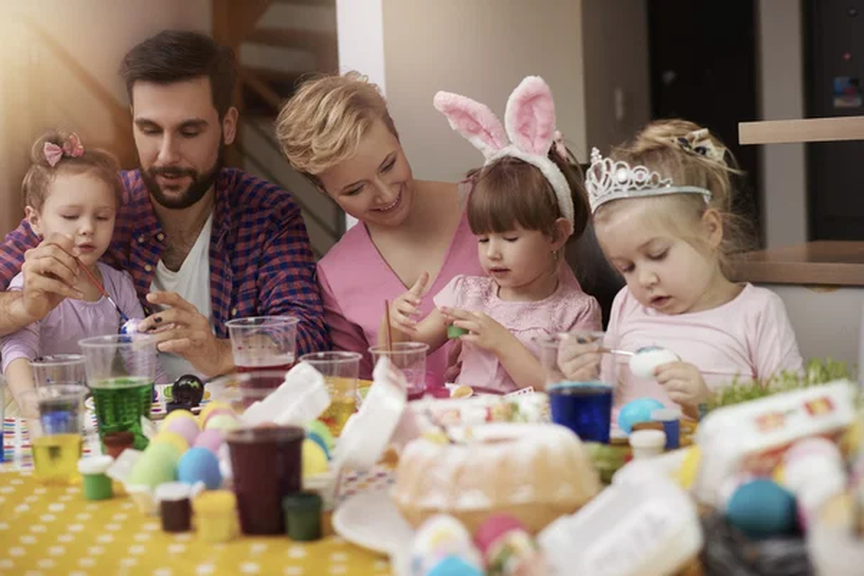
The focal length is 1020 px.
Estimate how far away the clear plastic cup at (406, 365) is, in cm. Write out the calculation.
Edges: (369, 352), (427, 352)
Actual size ~ 8.6 cm
Apparent size = 427 - 369 = 58 px
Depth = focal length * actual size / apparent size = 1020 * 8.6 / 58 = 151.2 cm
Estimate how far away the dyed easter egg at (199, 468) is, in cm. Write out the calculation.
Edges: (177, 475), (222, 475)
Actual size ~ 5.2 cm
Apparent size = 222 - 177 = 45 px
Depth = focal length * actual size / apparent size = 1020 * 5.2 / 45 = 117.9 cm
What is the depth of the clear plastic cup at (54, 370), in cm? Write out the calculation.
Edges: (31, 371), (84, 369)
Actual size ~ 8.3 cm
Apparent size = sqrt((84 - 31)**2 + (371 - 369)**2) = 53 px
Depth = focal length * actual size / apparent size = 1020 * 8.3 / 53 = 159.7 cm
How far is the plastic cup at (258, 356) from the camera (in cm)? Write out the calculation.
Edges: (262, 316), (262, 388)
Actual size ~ 11.8 cm
Apparent size = 388 - 316 = 72 px
Depth = focal length * actual size / apparent size = 1020 * 11.8 / 72 = 167.2 cm
